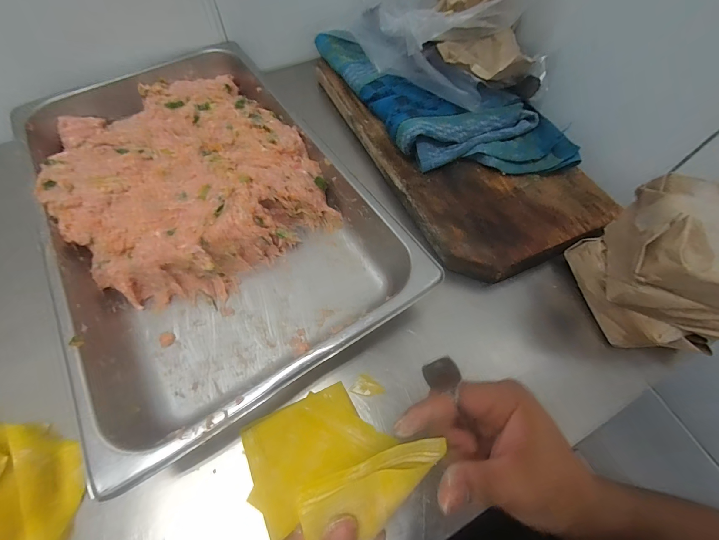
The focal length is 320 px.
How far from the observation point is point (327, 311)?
35.1 centimetres

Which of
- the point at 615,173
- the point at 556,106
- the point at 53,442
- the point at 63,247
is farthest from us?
the point at 556,106

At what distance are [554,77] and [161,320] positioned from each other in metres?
0.59

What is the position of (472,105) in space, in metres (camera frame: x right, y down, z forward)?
(0.145, -0.212, 0.407)

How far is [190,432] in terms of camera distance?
23.8cm

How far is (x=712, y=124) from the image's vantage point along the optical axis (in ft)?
1.02

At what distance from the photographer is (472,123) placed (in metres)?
0.41

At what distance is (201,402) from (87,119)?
43.7 centimetres

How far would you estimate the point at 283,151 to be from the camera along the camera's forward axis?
1.264 ft

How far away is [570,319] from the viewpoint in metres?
0.39

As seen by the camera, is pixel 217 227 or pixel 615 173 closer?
pixel 217 227

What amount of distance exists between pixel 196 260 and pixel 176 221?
0.05 metres

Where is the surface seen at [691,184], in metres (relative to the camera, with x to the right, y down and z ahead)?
(0.285, -0.073, 0.272)

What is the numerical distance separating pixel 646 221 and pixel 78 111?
71.4 centimetres

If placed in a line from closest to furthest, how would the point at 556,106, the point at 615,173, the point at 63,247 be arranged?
the point at 63,247, the point at 615,173, the point at 556,106

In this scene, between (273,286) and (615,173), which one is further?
(615,173)

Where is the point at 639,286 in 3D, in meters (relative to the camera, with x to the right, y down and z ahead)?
(0.246, 0.015, 0.279)

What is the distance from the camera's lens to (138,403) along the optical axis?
282mm

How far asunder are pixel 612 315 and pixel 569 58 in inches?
13.12

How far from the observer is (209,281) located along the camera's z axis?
1.173 feet

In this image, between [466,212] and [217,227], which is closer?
[217,227]

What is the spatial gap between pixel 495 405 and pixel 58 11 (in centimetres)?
83.8

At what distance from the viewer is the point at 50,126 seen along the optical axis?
43.8cm
